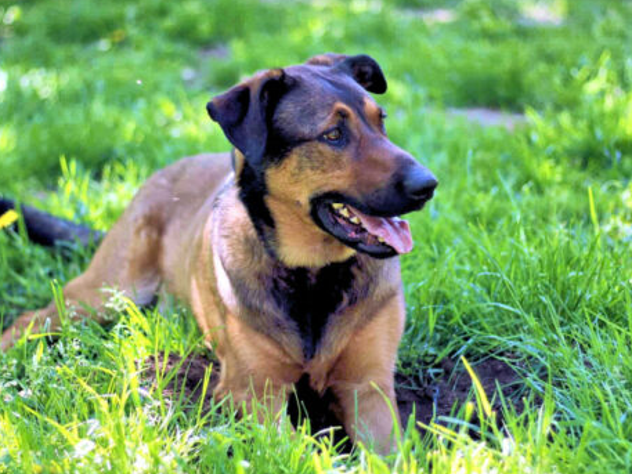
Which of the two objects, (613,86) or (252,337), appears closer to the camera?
(252,337)

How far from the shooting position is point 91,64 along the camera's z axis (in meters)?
7.86

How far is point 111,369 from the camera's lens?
10.7 feet

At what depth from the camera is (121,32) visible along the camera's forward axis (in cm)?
846

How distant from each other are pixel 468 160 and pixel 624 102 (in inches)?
50.3

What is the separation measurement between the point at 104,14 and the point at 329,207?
6.28 m

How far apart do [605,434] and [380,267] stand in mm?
1038

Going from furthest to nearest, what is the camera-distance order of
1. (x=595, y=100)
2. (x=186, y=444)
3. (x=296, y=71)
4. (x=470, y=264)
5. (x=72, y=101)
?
(x=72, y=101), (x=595, y=100), (x=470, y=264), (x=296, y=71), (x=186, y=444)

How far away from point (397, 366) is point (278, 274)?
687 millimetres

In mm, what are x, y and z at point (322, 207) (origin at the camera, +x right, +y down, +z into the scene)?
(24, -101, 3089)

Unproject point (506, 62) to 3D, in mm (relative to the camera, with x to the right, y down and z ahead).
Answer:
(1435, -1310, 6681)

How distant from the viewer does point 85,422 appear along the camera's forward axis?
2742 mm

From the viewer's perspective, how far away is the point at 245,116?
311cm

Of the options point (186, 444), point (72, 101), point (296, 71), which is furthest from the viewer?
point (72, 101)

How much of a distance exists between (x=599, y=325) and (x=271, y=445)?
4.75 ft

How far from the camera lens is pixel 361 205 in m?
2.97

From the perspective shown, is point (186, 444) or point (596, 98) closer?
point (186, 444)

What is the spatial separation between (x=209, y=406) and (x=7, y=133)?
3.40 m

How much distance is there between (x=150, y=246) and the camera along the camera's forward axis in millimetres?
4298

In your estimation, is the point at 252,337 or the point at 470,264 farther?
the point at 470,264

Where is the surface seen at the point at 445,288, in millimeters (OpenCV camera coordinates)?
(554, 218, 3800)

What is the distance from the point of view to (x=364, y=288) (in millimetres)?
3278

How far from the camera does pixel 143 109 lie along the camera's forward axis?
255 inches
